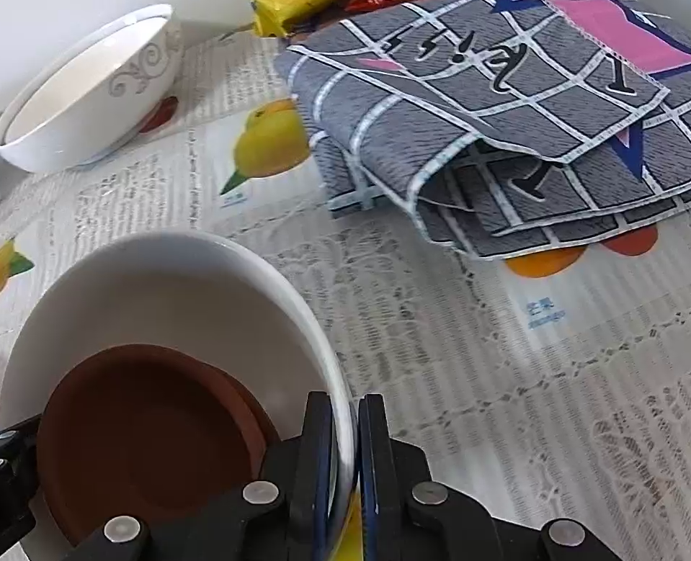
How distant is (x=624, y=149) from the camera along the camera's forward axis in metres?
0.175

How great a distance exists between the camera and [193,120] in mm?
306

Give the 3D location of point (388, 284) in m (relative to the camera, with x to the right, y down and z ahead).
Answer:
(0.018, 0.002, 0.189)

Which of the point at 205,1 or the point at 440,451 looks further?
the point at 205,1

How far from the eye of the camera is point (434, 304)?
180 millimetres

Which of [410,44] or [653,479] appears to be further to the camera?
[410,44]

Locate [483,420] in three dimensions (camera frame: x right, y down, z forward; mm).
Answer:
(50, 50, 150)

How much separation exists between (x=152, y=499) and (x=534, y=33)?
284mm

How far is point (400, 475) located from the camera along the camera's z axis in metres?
0.083

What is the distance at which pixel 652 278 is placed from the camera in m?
0.160

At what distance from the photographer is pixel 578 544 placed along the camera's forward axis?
2.29 inches

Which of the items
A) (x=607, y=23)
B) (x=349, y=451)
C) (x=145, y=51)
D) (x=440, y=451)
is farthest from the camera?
(x=145, y=51)

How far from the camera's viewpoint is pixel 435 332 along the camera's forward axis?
0.174 metres

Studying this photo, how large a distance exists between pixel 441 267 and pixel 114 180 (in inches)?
9.29

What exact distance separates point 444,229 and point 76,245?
0.241m

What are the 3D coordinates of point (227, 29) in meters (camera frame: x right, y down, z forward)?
(-0.126, -0.270, 0.409)

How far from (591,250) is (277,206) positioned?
0.157 metres

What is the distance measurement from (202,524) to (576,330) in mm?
150

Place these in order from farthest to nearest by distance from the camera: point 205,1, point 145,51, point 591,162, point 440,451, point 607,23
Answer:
1. point 205,1
2. point 145,51
3. point 607,23
4. point 591,162
5. point 440,451

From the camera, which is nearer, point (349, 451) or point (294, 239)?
point (349, 451)

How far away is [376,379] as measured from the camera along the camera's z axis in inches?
6.64

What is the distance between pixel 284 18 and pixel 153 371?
0.307 metres

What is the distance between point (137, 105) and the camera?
0.284 meters
